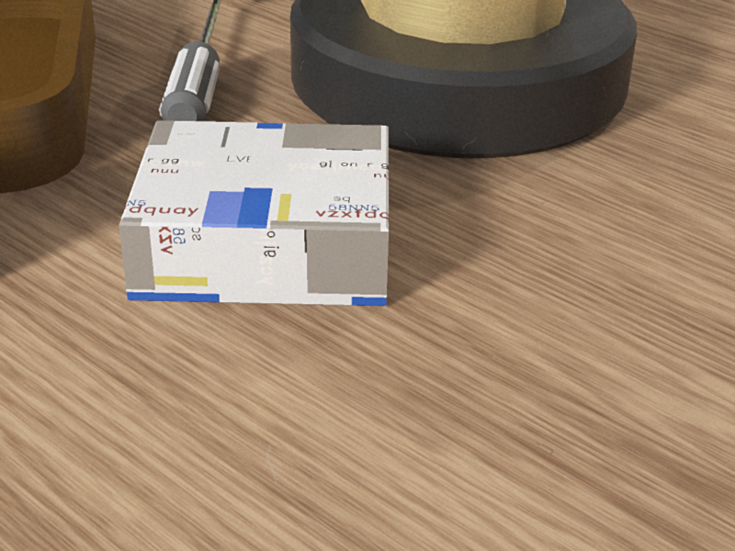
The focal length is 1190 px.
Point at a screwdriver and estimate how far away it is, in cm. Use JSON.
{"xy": [193, 77], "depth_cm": 45.4}
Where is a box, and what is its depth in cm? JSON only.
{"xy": [259, 215], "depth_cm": 35.1}
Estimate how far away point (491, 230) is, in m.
0.400
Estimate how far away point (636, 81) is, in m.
0.503
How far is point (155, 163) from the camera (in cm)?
37.6
